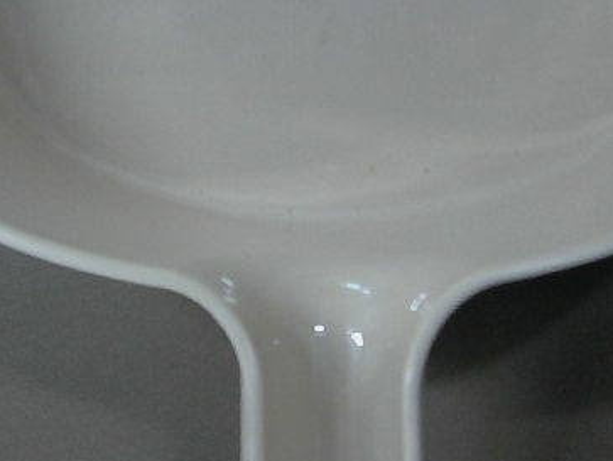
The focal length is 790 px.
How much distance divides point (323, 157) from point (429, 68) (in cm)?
3.1

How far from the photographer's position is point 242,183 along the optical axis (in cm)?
17.8

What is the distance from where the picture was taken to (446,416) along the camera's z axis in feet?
0.620

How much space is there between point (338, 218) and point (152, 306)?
0.184ft

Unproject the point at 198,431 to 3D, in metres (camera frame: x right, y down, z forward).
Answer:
(-0.027, 0.050, 0.193)

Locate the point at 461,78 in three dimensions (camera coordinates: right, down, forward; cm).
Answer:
(3.5, -3.4, 17.9)

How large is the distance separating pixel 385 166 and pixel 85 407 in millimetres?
96

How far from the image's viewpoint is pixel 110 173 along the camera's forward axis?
7.06 inches

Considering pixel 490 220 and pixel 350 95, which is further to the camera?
pixel 350 95

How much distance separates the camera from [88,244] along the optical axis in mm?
139

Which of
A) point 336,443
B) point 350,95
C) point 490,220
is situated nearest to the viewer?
point 336,443

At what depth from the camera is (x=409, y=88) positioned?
17.9cm

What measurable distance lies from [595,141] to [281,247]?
72 mm

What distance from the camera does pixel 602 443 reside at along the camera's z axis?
0.611 ft

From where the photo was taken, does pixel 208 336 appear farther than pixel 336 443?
Yes

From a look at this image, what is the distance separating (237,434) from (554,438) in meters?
0.076

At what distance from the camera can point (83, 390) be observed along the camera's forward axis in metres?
0.195

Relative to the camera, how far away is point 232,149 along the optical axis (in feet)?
0.591

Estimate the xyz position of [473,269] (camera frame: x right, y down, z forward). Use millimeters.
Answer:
(27, 6, 131)

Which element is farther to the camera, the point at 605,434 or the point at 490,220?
the point at 605,434

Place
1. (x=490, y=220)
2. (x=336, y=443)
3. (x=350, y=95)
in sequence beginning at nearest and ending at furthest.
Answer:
(x=336, y=443) → (x=490, y=220) → (x=350, y=95)

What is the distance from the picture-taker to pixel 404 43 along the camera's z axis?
0.591ft

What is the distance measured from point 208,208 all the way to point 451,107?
59mm
